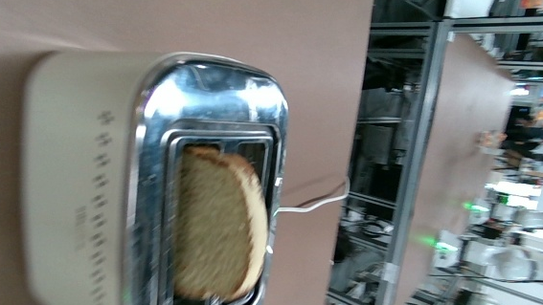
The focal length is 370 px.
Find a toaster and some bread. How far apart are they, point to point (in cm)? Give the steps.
Toaster: pixel (111, 119), depth ≈ 21.9 cm
Bread: pixel (221, 217), depth ≈ 24.3 cm
Offset in the image plane ≈ 8.7 cm
Depth offset = 24.3 − 21.9 = 2.4 cm
Total distance = √(offset in the image plane² + depth offset²) = √(8.7² + 2.4²) = 9.0 cm
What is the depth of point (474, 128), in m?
1.958
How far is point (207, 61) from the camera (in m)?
0.235
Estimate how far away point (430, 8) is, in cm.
129.0
